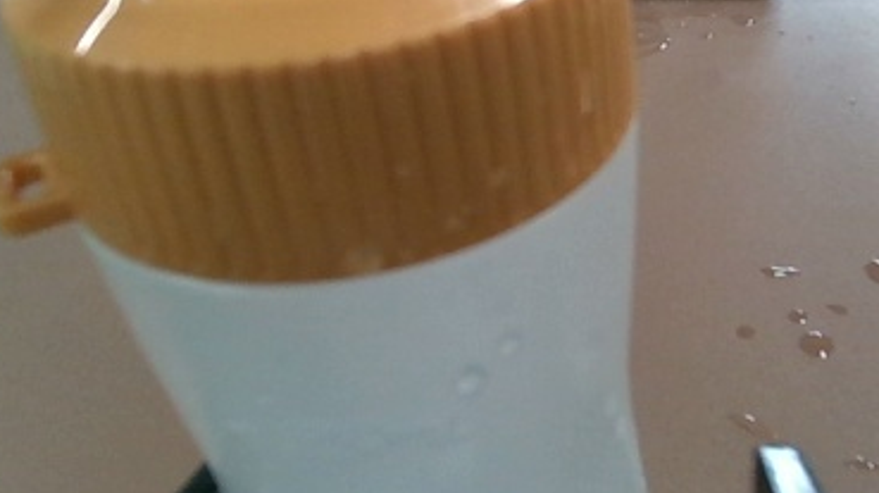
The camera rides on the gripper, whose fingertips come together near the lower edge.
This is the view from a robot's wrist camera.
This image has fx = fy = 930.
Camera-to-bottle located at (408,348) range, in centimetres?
Estimated at 7.2 centimeters.

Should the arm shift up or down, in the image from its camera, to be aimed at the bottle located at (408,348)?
Direction: up.

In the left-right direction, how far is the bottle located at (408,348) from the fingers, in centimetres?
0.3 centimeters to the left.

